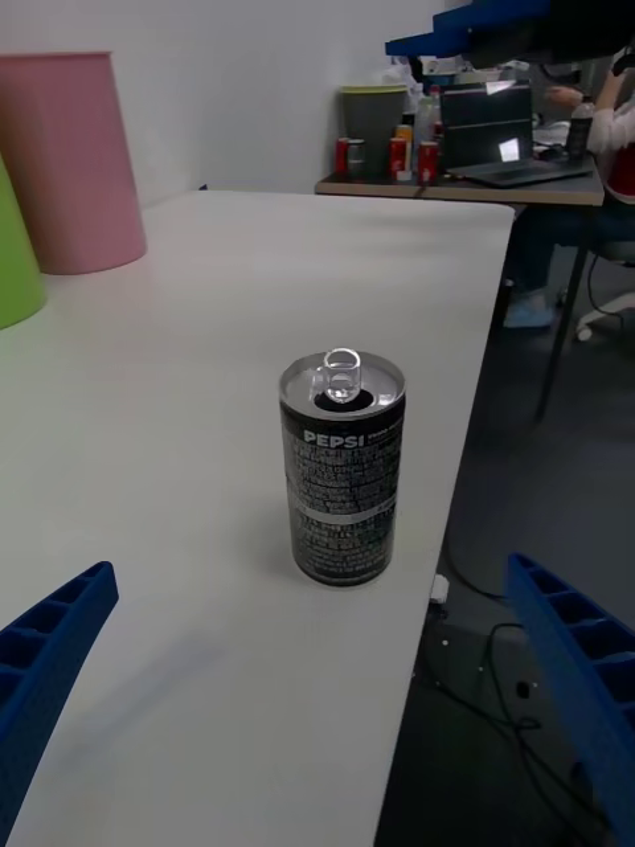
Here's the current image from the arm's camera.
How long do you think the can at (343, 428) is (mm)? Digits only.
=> 113
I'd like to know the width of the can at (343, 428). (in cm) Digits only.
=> 4.8
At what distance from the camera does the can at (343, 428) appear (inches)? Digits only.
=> 7.7
